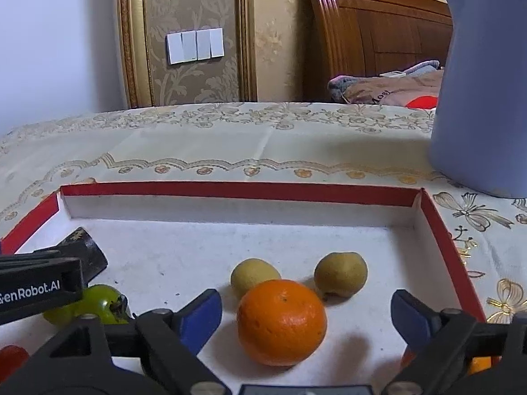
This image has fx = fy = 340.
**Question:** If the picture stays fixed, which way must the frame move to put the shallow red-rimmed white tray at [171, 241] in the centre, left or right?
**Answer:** left

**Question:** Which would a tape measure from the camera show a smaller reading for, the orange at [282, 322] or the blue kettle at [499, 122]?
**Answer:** the orange

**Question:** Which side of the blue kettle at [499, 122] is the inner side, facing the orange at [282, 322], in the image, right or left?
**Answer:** left

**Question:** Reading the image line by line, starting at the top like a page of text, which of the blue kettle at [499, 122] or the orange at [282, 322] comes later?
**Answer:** the orange

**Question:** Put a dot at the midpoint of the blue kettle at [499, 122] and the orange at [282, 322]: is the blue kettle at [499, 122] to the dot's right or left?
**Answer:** right

